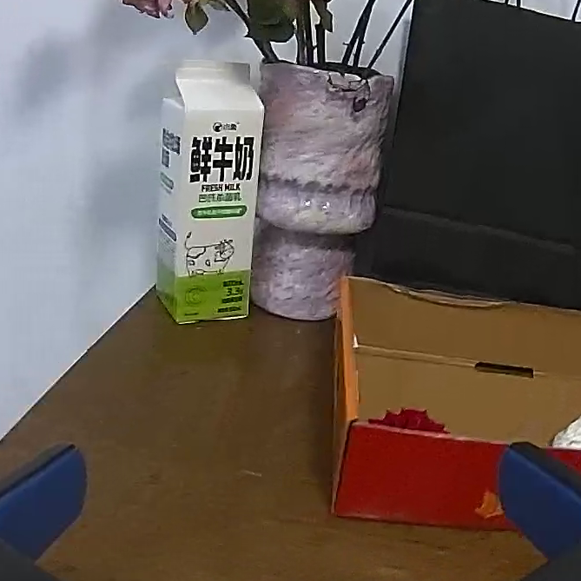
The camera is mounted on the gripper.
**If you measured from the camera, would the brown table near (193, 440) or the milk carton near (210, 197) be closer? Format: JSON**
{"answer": "brown table"}

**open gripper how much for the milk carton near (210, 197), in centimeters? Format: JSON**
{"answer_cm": 8.7}

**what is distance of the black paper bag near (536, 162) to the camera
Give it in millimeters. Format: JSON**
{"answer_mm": 543}

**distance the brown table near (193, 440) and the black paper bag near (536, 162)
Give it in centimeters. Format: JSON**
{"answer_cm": 37.4}

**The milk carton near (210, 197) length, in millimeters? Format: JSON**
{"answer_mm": 236}

